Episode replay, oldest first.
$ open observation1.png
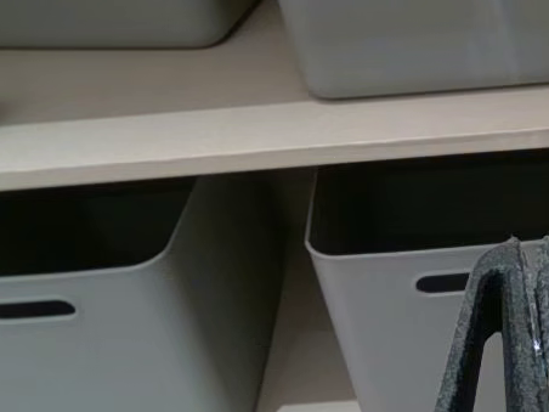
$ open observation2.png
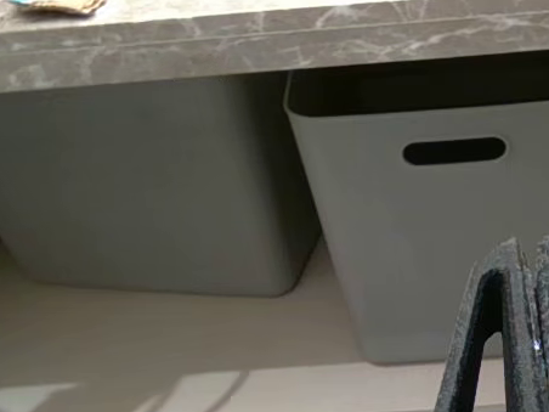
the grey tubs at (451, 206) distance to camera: 628 mm
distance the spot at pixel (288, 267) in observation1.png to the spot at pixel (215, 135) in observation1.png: 465 mm
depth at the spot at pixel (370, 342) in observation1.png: 694 mm
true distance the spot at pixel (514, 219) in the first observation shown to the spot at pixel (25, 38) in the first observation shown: 479 mm
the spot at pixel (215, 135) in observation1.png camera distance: 606 mm
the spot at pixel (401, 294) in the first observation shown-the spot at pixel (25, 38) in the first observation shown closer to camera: The spot at pixel (401, 294) in the first observation shown
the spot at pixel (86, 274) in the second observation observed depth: 942 mm
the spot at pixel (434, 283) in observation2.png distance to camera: 690 mm
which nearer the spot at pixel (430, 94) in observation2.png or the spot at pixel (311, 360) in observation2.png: The spot at pixel (430, 94) in observation2.png
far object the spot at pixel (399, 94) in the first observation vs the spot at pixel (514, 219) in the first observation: The spot at pixel (514, 219) in the first observation
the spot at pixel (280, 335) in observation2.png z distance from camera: 839 mm
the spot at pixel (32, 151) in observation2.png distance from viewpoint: 831 mm
